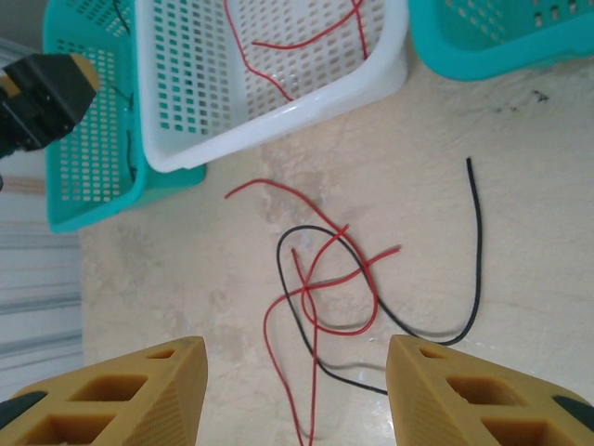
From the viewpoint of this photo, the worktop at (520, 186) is 24.7 cm away.
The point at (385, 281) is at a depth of 30.5 cm.
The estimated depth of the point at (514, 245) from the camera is 24.8 cm.
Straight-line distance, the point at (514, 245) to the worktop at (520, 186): 4.1 cm.
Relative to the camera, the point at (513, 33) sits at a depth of 24.4 cm.
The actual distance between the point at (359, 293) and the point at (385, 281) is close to 2.7 cm.
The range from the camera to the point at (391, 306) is 30.1 cm.
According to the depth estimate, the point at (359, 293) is 32.0 cm from the camera.
